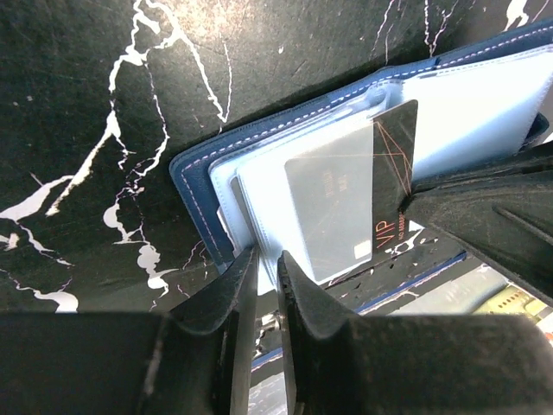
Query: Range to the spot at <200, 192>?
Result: Approx. 4.5 inches.
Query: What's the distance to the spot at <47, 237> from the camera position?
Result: Approx. 4.0 inches.
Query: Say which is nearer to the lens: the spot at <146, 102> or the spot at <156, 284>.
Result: The spot at <146, 102>.
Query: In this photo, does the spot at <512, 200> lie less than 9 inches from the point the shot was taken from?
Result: Yes.
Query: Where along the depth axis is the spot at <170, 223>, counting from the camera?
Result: Approx. 4.8 inches.
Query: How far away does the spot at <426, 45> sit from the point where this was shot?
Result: Approx. 5.0 inches.
